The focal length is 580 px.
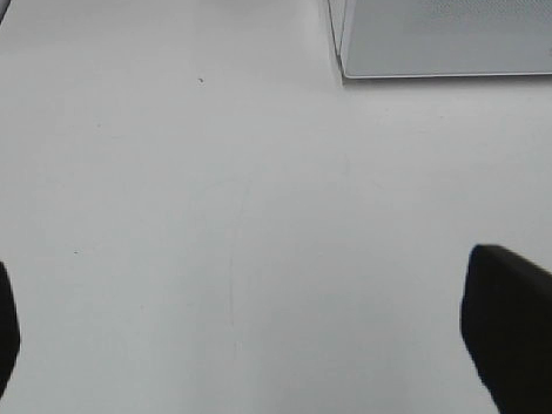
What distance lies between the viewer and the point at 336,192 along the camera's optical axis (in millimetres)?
455

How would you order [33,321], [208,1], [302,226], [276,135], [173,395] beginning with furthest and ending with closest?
[208,1] → [276,135] → [302,226] → [33,321] → [173,395]

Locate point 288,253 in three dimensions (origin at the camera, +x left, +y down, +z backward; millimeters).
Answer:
(-9, 34, -420)

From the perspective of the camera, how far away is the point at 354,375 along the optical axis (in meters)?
0.367

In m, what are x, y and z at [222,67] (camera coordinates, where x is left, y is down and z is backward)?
(0.051, -0.134, -0.548)

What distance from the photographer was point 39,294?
39.6 cm

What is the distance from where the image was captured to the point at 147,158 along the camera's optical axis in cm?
47.4

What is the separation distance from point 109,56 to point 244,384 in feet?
1.157

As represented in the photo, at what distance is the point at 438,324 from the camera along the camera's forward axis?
390 mm

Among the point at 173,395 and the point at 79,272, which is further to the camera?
the point at 79,272

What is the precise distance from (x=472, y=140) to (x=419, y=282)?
150 mm

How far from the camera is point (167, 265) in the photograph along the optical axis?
1.351 ft

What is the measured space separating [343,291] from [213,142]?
0.172m

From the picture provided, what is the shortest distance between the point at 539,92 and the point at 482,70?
55 millimetres

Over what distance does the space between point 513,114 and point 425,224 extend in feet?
0.494

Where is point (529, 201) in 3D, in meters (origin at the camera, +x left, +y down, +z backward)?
(-0.190, -0.005, -0.454)

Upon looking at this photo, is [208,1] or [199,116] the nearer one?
[199,116]

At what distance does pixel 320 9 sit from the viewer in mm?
607

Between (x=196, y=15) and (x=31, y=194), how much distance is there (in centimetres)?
26.7

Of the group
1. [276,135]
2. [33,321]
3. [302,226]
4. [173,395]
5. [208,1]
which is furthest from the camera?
[208,1]

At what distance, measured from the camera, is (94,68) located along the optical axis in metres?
0.545

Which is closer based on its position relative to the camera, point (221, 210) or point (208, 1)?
point (221, 210)

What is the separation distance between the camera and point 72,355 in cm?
37.0
